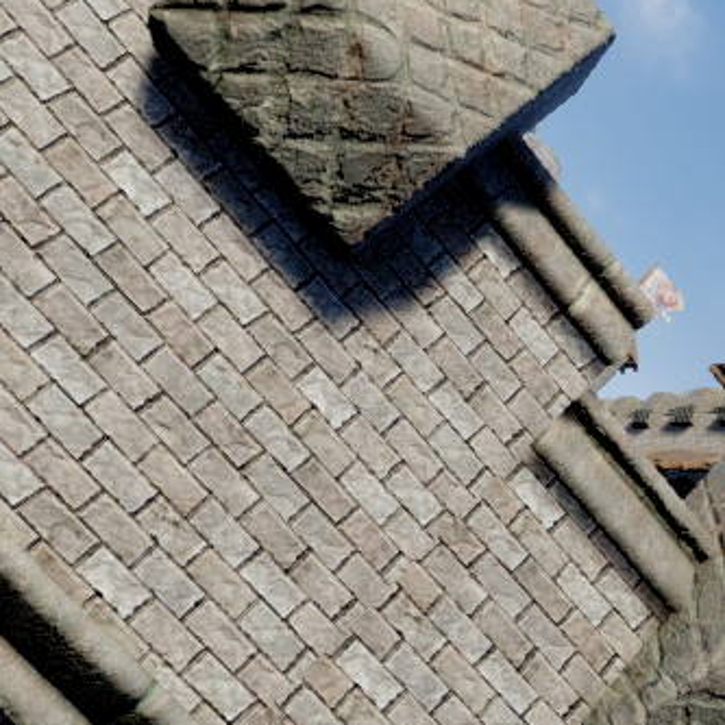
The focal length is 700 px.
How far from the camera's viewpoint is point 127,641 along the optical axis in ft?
10.7

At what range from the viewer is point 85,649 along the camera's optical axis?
10.4ft

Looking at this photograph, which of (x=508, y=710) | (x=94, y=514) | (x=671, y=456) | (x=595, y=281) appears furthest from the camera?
(x=671, y=456)

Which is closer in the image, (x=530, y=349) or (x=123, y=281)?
(x=123, y=281)

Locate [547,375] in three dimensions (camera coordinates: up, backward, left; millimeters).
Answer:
(-71, -3684, -1024)

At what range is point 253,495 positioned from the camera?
339cm

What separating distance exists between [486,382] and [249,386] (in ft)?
3.91

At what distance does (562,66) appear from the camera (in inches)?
130

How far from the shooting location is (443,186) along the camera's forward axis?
3630mm

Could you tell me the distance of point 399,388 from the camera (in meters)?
3.55

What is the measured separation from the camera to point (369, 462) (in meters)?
3.49

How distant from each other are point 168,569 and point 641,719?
2.36 meters

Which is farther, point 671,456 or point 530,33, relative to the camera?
point 671,456

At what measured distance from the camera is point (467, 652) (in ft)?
11.5

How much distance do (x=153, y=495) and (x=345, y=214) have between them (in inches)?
60.2

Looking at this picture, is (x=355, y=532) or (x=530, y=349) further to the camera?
(x=530, y=349)

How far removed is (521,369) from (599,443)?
663 mm

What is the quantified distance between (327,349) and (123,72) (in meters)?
1.59

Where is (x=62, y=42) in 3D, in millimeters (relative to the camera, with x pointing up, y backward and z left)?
(1463, -3462, 1327)

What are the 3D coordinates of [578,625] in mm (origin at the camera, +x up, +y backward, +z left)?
(-1416, -3607, -1170)

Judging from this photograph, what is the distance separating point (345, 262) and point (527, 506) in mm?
1595

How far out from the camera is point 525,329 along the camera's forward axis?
3690mm

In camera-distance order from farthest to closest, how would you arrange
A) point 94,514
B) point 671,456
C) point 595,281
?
1. point 671,456
2. point 595,281
3. point 94,514
